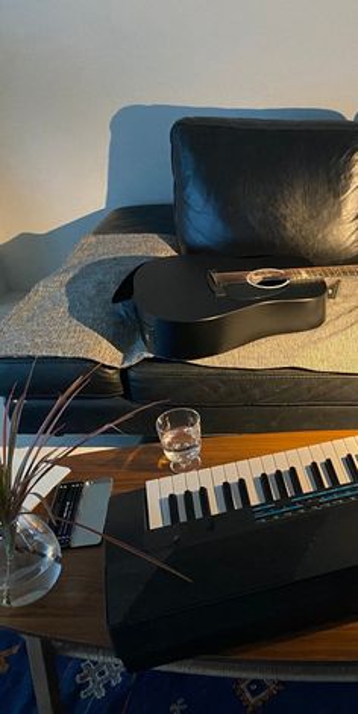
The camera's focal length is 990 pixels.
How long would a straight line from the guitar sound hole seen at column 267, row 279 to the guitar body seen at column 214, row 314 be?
The distance from the guitar sound hole seen at column 267, row 279 to the guitar body seen at column 214, row 314 is 0.7 feet.

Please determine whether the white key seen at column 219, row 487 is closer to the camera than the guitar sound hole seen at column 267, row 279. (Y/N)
Y

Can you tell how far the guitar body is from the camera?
The z-distance from the camera to the guitar body is 7.1 feet.

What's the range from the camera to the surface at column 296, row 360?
From where the picture was taken, the surface at column 296, row 360 is about 7.1 feet away.

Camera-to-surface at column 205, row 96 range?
Looking through the camera, the surface at column 205, row 96 is about 8.9 feet away.

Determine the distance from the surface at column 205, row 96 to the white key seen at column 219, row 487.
The actual distance between the surface at column 205, row 96 and the white key seen at column 219, row 487 is close to 4.5 feet.

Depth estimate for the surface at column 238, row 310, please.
From the viewpoint of this photo, the surface at column 238, row 310 is 7.1 feet away.

